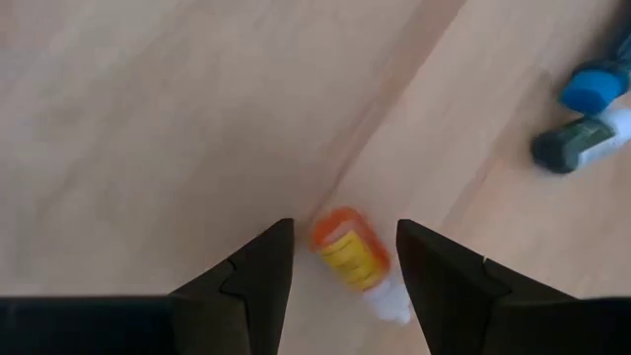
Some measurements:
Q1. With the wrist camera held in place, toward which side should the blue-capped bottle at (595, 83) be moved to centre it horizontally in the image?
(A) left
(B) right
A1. (A) left

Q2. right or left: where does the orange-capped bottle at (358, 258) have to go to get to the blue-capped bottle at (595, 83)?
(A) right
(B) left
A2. (A) right

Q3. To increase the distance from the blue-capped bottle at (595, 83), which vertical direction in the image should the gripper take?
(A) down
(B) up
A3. (A) down

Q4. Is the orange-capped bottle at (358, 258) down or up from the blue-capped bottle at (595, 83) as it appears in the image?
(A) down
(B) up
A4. (A) down

